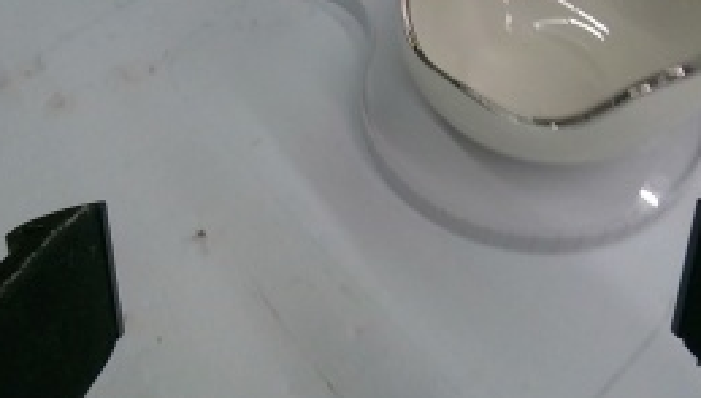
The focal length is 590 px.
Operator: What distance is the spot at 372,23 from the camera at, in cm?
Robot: 32.0 cm
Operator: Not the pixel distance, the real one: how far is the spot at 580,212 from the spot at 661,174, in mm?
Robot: 43 mm
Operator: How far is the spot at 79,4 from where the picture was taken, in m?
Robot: 0.368 m
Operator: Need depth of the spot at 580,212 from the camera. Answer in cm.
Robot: 25.7 cm
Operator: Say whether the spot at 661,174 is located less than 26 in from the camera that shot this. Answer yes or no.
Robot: yes
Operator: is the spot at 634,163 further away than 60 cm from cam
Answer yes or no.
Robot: no
